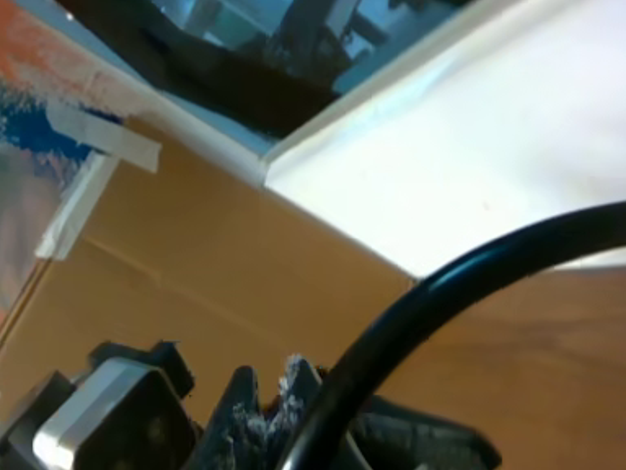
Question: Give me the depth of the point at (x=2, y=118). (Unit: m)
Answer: Looks like 0.747 meters.

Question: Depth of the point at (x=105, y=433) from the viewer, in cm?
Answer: Maybe 15.9 centimeters.

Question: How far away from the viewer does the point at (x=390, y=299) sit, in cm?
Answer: The depth is 102.6 centimeters.

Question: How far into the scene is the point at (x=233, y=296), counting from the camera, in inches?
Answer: Around 34.7 inches.

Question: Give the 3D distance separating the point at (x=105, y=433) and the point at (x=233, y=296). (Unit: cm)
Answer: I'd say 72.6 centimeters.

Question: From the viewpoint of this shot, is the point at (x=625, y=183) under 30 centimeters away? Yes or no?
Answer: No.

